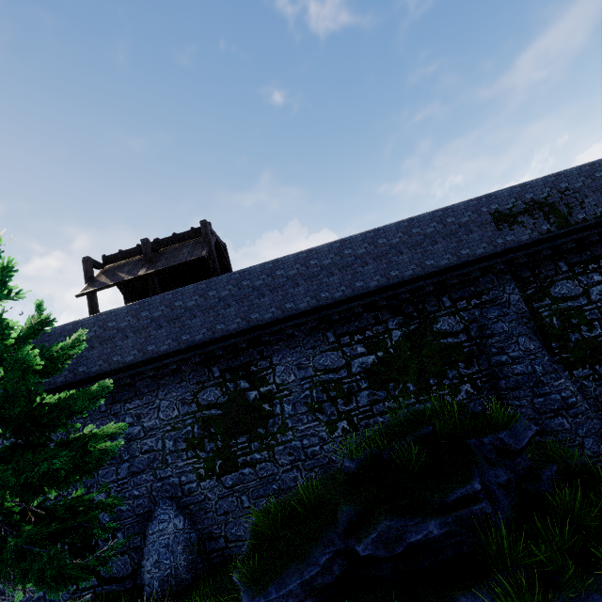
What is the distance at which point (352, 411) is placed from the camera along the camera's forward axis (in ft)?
38.9

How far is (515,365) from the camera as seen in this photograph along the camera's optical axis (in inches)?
428

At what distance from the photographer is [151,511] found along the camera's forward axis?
11641 mm

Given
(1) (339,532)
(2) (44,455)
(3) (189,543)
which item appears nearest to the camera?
(2) (44,455)

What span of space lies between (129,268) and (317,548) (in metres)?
13.7

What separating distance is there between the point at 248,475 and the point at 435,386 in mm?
8037

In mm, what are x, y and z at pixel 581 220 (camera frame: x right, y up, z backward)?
(11412, 3269, -12234)

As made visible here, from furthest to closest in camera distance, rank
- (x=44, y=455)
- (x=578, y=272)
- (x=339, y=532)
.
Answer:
(x=578, y=272)
(x=339, y=532)
(x=44, y=455)

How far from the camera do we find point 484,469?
265 inches

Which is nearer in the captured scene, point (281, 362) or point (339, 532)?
point (339, 532)

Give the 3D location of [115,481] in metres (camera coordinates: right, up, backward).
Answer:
(-7.39, -7.17, -11.98)

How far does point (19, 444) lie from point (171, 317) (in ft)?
24.2

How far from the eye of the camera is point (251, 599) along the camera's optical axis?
237 inches

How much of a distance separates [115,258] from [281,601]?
1603cm

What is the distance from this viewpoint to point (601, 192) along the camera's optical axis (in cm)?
1242

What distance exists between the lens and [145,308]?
507 inches

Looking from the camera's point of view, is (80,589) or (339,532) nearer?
(339,532)

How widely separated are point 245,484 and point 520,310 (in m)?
12.9

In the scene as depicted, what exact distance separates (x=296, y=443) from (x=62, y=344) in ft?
28.5

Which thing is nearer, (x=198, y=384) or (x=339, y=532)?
(x=339, y=532)

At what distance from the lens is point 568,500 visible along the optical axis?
6242mm

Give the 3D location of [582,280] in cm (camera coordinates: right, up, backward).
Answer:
(1144, 82, -1222)

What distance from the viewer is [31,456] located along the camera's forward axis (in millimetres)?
4551
